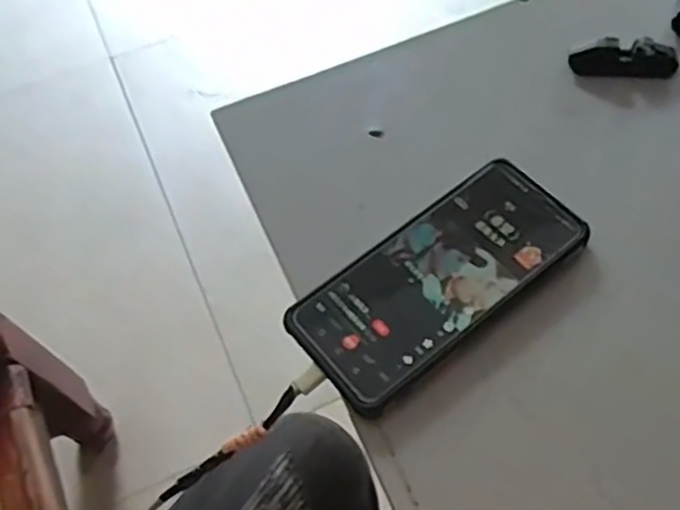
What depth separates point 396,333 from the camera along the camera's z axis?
0.394m

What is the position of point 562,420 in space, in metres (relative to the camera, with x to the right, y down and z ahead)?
(0.117, 0.086, 0.365)

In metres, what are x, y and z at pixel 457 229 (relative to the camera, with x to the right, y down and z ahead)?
(0.070, -0.015, 0.424)

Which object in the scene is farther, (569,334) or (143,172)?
(143,172)

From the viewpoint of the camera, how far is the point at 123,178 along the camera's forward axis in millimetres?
1330

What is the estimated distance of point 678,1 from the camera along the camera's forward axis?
504mm

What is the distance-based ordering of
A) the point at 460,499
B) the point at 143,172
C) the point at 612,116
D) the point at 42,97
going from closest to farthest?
the point at 460,499 < the point at 612,116 < the point at 143,172 < the point at 42,97

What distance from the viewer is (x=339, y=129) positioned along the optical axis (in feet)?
1.614

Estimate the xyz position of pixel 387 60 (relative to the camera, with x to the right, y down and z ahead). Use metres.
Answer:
(0.036, -0.138, 0.525)

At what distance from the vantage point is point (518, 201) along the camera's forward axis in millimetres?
427

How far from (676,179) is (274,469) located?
0.313 m

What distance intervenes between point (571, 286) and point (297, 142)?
201 millimetres

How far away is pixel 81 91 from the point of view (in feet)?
4.771

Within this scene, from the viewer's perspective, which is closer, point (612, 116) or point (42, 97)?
point (612, 116)

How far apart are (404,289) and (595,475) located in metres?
0.143

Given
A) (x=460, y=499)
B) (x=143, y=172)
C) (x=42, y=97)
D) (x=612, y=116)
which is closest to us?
(x=460, y=499)

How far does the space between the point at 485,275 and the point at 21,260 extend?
1145mm

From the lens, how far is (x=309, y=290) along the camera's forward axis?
42.4cm

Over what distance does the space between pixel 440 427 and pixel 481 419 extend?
0.073 feet

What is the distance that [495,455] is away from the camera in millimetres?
361

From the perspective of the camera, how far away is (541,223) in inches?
16.35

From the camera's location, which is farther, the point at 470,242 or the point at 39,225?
the point at 39,225

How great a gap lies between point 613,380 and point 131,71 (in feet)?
4.198
